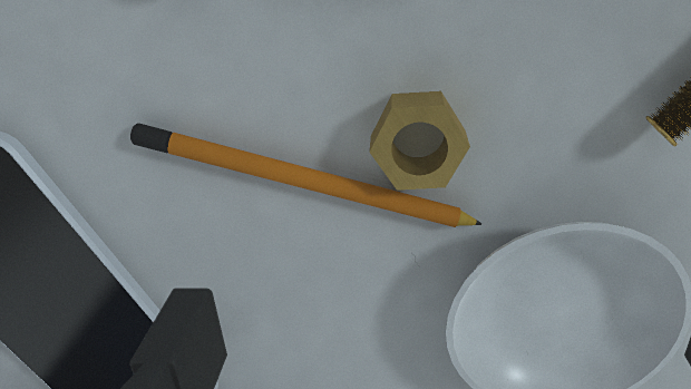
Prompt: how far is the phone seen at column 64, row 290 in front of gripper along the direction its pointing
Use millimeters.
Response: 102mm

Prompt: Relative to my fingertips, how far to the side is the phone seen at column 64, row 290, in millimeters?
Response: left 162mm

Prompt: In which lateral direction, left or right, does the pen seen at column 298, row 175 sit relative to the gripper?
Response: left

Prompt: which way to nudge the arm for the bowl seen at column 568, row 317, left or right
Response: right

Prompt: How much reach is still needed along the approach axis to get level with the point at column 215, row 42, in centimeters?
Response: 11.2cm

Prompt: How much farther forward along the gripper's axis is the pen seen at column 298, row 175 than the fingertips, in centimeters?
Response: 10.5cm

